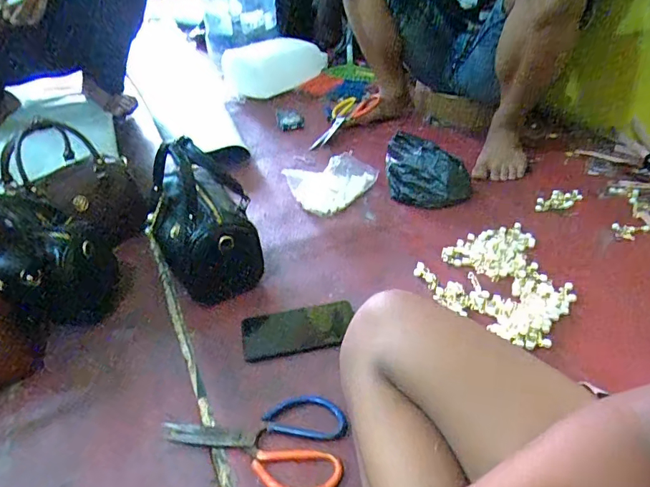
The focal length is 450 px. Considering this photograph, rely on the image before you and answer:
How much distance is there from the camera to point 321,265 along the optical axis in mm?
795

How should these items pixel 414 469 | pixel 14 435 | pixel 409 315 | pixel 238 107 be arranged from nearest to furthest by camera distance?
pixel 414 469 → pixel 409 315 → pixel 14 435 → pixel 238 107

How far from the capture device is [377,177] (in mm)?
1009

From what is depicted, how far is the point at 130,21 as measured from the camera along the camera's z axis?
1.263m

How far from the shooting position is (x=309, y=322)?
26.43 inches

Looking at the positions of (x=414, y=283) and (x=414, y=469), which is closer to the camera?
(x=414, y=469)

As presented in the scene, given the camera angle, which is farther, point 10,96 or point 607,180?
point 10,96

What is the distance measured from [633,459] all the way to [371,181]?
2.438ft

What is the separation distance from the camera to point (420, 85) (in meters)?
1.224

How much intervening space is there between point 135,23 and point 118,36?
0.077m

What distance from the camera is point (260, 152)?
118.3cm

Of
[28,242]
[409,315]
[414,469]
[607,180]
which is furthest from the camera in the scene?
[607,180]

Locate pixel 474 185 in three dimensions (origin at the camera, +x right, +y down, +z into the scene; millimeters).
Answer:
(326, -127, 977)

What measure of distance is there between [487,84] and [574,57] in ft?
1.097

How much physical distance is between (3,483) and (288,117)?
100.6 centimetres

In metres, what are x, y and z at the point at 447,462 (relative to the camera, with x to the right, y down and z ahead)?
(0.111, 0.197, 0.405)

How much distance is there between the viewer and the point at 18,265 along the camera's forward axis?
0.637m

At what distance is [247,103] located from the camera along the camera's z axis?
1.427 metres

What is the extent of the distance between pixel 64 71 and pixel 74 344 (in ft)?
3.777

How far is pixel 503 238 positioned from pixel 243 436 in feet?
1.856

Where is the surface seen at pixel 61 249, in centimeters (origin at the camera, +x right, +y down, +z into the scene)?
(-38.4, 0.9, 65.5)

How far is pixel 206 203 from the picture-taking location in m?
0.679

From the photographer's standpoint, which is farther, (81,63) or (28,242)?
(81,63)
